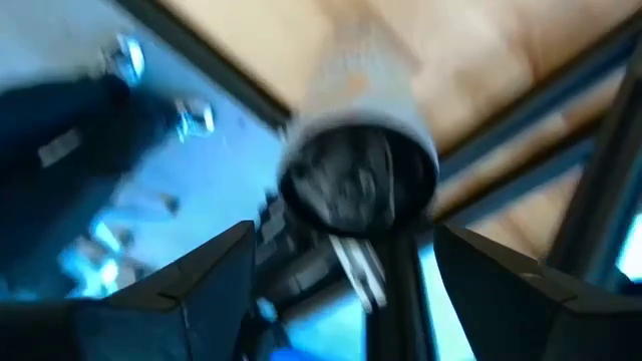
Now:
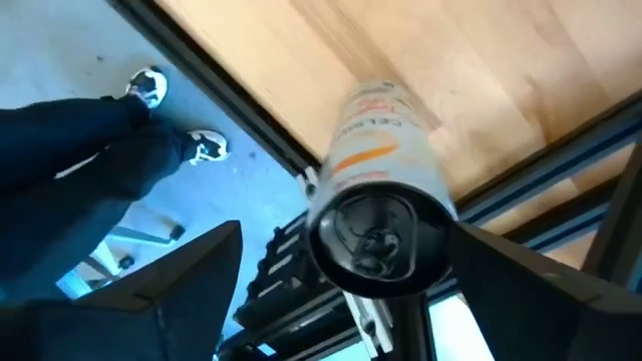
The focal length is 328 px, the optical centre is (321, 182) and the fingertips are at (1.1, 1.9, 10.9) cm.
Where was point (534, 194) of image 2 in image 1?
[523, 132]
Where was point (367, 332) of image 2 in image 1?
[360, 285]
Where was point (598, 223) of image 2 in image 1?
[585, 161]
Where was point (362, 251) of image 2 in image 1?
[339, 198]
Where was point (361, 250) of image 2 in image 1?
[338, 197]
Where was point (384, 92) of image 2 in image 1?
[360, 32]
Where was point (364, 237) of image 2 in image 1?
[340, 185]
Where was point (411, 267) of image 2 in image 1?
[391, 213]
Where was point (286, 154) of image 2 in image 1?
[268, 117]
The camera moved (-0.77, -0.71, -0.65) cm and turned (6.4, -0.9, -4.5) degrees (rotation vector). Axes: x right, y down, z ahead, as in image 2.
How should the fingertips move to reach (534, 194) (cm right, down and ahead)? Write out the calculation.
Same point in image 1: (523, 132)
Lens distortion: small
Corrected for the turn = (523, 132) rotated by (-6.4, 0.9, 4.5) degrees = (530, 185)
Disparity in y = 185 - 194 = -9 px, too small to triangulate
Depth by eye ~ 23.7 cm
Right of the camera = (x - centre x) * depth / focal length = (534 - 321) * 23.7 / 328 = 15.4 cm
Down from the camera = (y - centre y) * depth / focal length = (194 - 182) * 23.7 / 328 = 0.9 cm
From the fingertips = (right, down, depth) - fingertips = (15.4, 0.9, 23.7) - (1.1, 1.9, 10.9) = (14.3, -1.0, 12.8) cm
Between the fingers? no
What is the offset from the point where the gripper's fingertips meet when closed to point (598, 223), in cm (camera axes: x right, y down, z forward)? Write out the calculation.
Same point in image 1: (585, 161)
Lens distortion: small
Corrected for the turn = (585, 161) rotated by (-6.4, 0.9, 4.5) degrees = (594, 219)
Disparity in x = 594 - 598 = -4 px, too small to triangulate
Depth by eye ~ 23.8 cm
Right of the camera ~ 20.4 cm
Down from the camera ~ 3.0 cm
From the fingertips = (right, down, depth) - fingertips = (20.4, 3.0, 23.8) - (1.1, 1.9, 10.9) = (19.3, 1.1, 12.9) cm
Between the fingers? no
